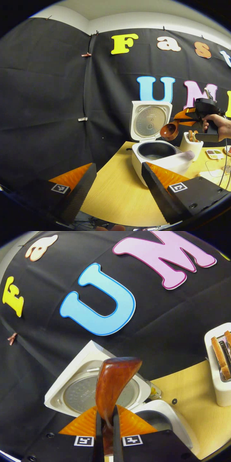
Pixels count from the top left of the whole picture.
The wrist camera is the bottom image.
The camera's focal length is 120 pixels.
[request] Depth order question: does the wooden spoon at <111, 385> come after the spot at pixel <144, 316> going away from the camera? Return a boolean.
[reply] false
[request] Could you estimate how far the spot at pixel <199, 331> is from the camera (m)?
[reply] The camera is 0.392 meters from the spot at pixel <199, 331>.
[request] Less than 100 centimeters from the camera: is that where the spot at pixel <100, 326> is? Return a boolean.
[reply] true
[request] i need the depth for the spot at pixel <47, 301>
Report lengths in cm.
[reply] Depth: 49.4 centimeters.
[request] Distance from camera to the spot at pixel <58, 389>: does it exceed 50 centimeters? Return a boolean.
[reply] false
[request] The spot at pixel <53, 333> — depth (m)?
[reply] It's 0.636 meters away.
